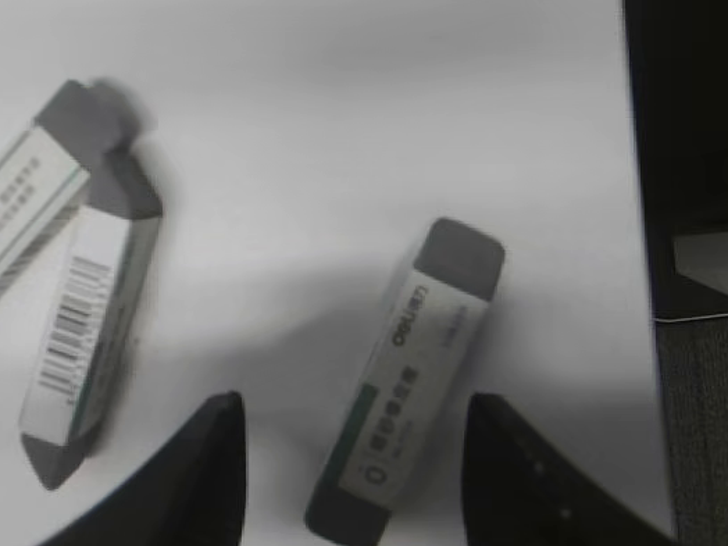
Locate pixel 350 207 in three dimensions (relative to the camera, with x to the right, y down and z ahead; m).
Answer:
(-0.003, -0.013, 0.133)

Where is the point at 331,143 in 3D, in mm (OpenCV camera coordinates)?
(-6, -25, 132)

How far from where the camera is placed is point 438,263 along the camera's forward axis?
0.414ft

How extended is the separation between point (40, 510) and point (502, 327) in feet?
0.345

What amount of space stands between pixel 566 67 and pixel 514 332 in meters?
0.051

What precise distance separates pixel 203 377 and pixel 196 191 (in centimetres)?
3.8

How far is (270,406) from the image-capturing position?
140 mm

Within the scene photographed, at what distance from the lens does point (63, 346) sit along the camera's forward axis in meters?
0.127

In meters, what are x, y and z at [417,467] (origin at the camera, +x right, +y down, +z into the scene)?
(0.011, 0.039, 0.140)

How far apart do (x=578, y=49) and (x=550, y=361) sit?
0.193 ft

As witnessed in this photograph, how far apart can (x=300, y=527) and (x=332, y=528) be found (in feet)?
0.043

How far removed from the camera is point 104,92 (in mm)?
133

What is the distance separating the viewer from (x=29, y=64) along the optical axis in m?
0.133

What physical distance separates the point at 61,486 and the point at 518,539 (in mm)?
102

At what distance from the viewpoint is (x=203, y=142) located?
5.25 inches

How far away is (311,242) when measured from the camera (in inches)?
5.31

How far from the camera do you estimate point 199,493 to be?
9.0 centimetres

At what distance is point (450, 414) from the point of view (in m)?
0.138
